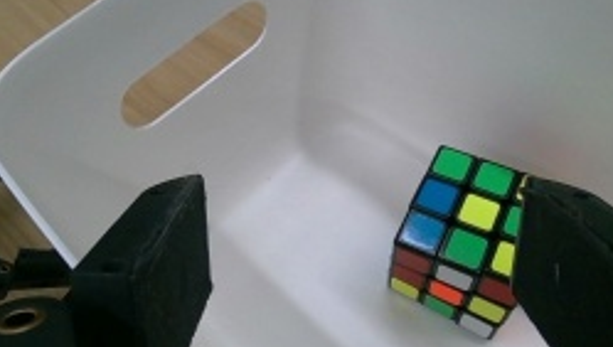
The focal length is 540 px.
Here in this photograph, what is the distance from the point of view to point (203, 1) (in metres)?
0.23

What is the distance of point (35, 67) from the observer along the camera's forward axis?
0.19 m

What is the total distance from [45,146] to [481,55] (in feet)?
0.60

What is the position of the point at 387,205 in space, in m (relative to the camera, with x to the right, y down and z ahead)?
(0.045, 0.018, 0.296)

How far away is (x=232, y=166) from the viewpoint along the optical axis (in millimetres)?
293

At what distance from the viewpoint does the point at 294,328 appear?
262mm

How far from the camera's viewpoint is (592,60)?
20.2 cm

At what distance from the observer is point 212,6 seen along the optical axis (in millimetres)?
232

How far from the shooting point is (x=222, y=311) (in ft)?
0.89

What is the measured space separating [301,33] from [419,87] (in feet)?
0.22

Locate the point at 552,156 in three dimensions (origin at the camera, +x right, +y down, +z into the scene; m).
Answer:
(0.113, -0.008, 0.242)

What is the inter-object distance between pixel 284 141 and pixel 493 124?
0.12 meters

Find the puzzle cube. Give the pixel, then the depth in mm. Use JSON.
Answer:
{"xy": [459, 242], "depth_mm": 218}

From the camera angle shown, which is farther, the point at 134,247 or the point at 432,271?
the point at 432,271

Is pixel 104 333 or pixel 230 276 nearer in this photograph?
pixel 104 333

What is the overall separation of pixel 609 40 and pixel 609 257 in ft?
0.49

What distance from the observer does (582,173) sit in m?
0.23

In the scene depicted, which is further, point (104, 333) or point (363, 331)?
point (363, 331)
